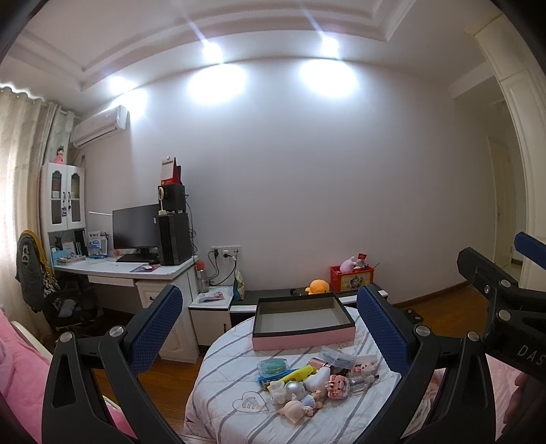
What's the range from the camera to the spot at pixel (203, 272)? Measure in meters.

1.571

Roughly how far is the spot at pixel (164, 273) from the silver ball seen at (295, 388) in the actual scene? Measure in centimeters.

110.3

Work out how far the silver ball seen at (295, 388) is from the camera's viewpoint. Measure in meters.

0.305

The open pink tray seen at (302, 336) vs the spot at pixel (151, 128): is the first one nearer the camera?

Yep.

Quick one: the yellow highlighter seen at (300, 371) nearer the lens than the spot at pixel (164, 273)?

Yep.

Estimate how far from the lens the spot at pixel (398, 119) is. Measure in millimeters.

1581

